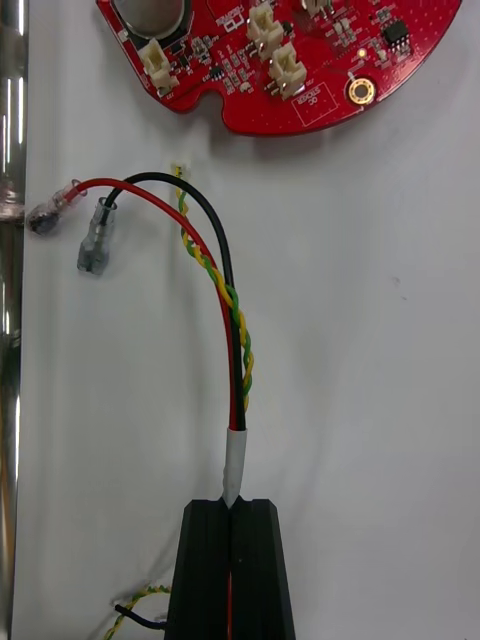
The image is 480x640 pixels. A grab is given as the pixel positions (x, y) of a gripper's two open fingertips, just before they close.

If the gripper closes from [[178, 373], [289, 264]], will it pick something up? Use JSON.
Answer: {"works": true}

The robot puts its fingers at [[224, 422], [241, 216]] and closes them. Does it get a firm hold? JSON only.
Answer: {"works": false, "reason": "slips"}

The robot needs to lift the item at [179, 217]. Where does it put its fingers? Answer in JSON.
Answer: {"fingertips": [[124, 255], [295, 285]]}

